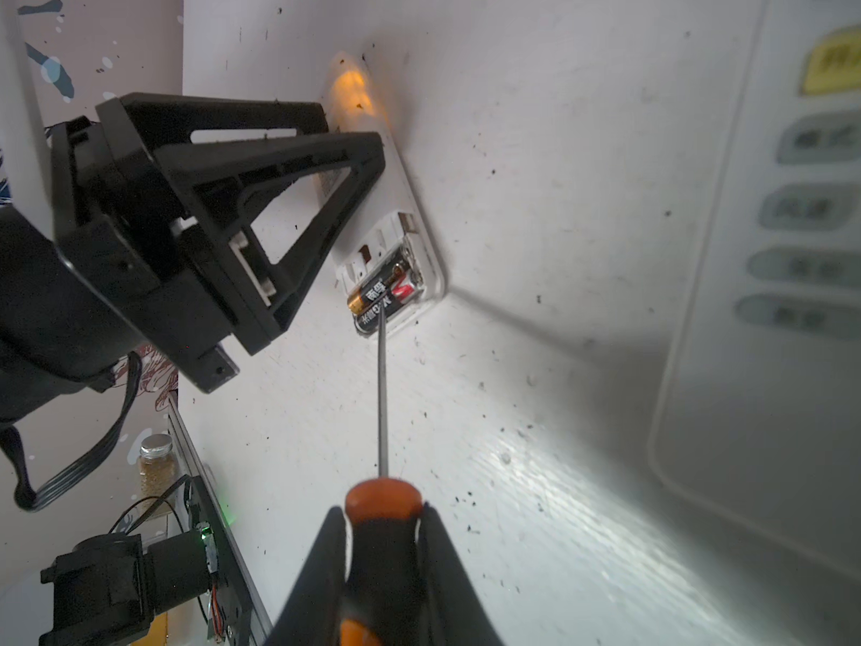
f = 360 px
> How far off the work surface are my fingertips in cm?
The drop is 5.4 cm.
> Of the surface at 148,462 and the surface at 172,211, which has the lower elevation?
The surface at 148,462 is lower.
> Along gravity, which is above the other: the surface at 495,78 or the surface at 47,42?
The surface at 47,42 is higher.
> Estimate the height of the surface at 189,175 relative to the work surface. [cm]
It's 8.8 cm up.
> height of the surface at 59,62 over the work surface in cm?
Its height is 12.5 cm.
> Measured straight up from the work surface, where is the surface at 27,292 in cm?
It's 12.4 cm up.
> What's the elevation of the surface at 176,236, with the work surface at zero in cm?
It's 8.9 cm up.
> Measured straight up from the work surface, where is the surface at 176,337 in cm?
Its height is 8.9 cm.
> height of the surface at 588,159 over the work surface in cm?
Its height is 0.0 cm.
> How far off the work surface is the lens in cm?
The camera is at 11.1 cm.
